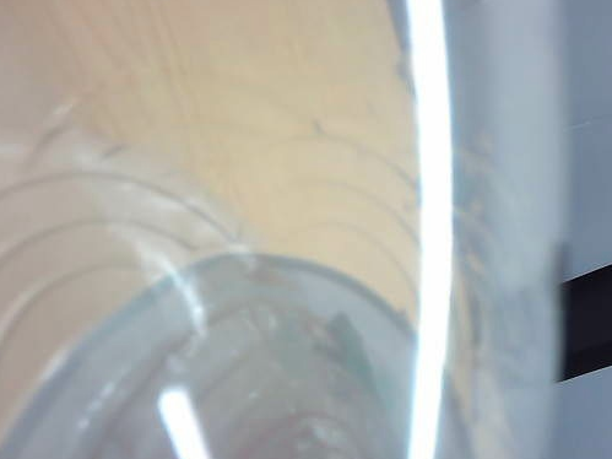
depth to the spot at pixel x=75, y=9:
24 centimetres
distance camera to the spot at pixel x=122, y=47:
26 centimetres
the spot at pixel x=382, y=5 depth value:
54 centimetres
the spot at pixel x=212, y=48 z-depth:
31 centimetres
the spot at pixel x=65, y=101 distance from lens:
23 centimetres
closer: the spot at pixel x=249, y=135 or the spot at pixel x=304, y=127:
the spot at pixel x=249, y=135
